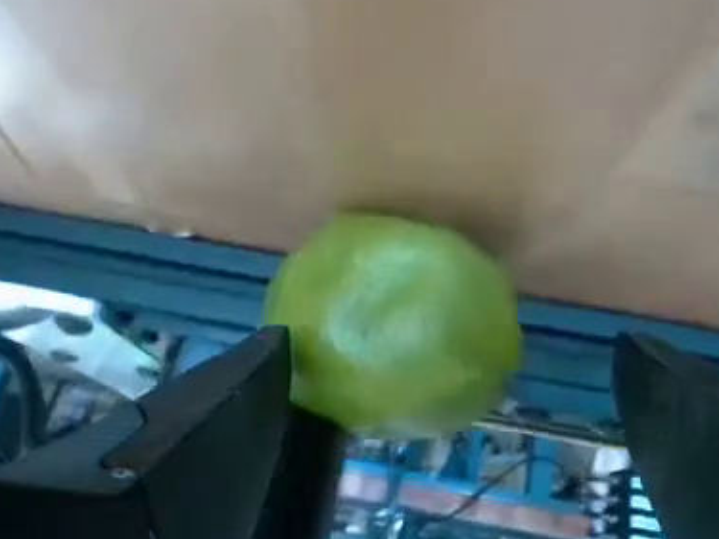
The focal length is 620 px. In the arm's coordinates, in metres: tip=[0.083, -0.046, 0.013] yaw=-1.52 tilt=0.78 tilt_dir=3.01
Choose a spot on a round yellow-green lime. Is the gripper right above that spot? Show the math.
Round yellow-green lime: pixel (395, 325)
Spot straight below the gripper: (461, 333)
Gap right in the image ≈ -0.011 m
Gap up in the image ≈ 0.000 m
Image right, in the arm's axes = (cos(yaw), sin(yaw)) = (cos(-1.52), sin(-1.52)) = (0.051, -0.999)
Image up, in the arm's axes = (-sin(yaw), cos(yaw)) = (0.999, 0.051)
Move = gap right × image right + gap up × image up = -0.011 × (0.051, -0.999) + 0.000 × (0.999, 0.051) = (-0.001, 0.011) m
Target = tip + move = (0.083, -0.046) + (-0.001, 0.011) = (0.082, -0.035) m
Length of the move = √((-0.001)² + 0.011²) = 0.011 m
Lined up (within 0.02 m)? 0.011 < 0.02, so yes
